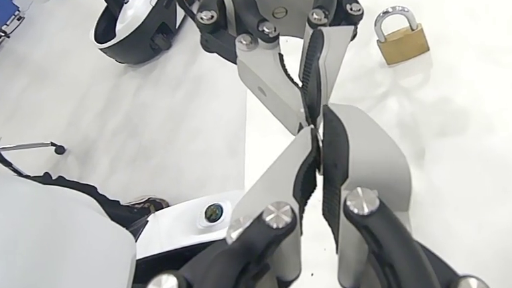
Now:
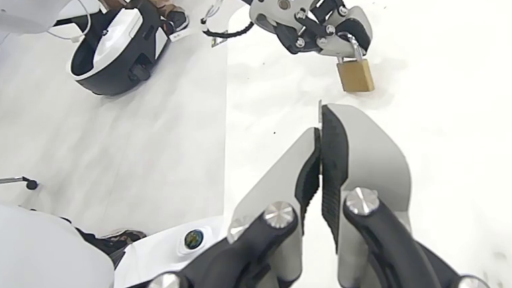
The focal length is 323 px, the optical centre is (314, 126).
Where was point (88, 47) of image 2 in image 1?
[110, 15]
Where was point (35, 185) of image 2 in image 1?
[62, 150]
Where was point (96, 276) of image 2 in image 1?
[116, 251]
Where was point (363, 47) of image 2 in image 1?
moved
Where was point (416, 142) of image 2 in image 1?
[454, 137]
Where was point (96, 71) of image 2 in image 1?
[118, 39]
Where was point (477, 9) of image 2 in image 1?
out of view
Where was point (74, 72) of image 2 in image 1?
[97, 40]
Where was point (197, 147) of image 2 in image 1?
[217, 119]
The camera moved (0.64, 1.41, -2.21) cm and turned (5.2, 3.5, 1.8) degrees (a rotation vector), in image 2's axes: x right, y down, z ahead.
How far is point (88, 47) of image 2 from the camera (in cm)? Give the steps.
Same point in image 1: (110, 15)
Lens distortion: too large to triangulate
Estimated depth: about 196.9 cm
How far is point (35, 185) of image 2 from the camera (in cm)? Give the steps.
Same point in image 1: (62, 150)
Lens distortion: too large to triangulate
Estimated depth: about 184.8 cm
